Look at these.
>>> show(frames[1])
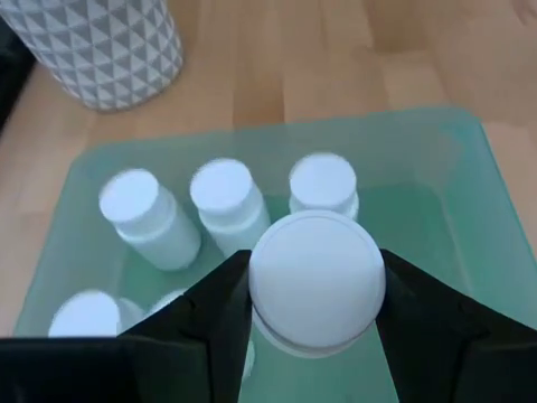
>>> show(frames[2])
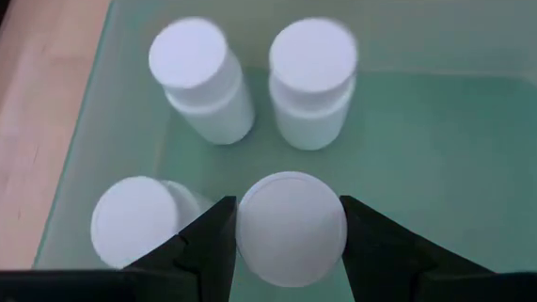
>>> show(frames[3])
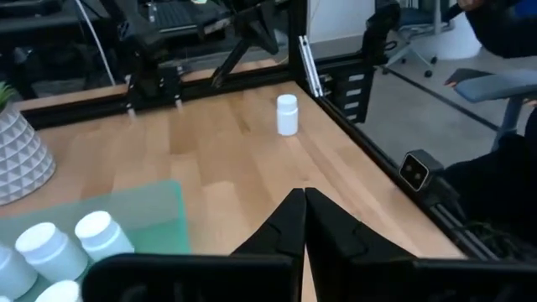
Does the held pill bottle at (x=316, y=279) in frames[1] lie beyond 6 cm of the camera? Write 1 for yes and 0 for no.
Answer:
1
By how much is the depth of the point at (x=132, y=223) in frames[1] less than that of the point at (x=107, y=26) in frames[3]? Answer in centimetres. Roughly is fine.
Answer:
61 cm
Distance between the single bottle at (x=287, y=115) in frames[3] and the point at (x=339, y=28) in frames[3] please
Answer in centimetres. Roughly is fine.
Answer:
321 cm
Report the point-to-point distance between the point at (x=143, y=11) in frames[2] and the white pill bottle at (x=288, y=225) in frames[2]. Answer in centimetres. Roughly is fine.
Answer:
22 cm
